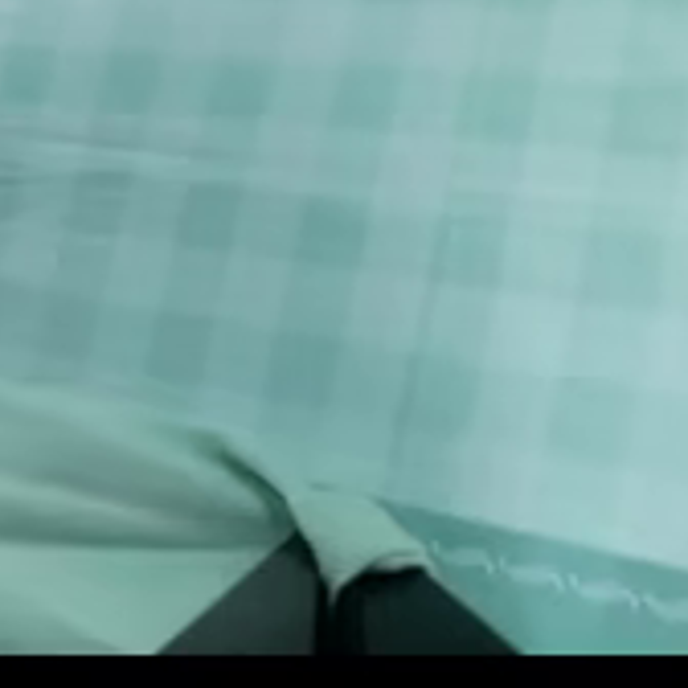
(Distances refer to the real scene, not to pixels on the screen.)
How far from the point at (x=456, y=63) is the point at (x=489, y=174)? Round it.
=> 0.07 metres.
How much distance separates the camera from the point at (x=567, y=374)? Round it.
=> 0.49 metres.
Judging by depth only, is the point at (x=624, y=563) nearer to the viewer than the point at (x=329, y=169)? (Y/N)
=> Y.
The point at (x=329, y=415) is how far from the camera? Round it.
=> 0.52 metres.
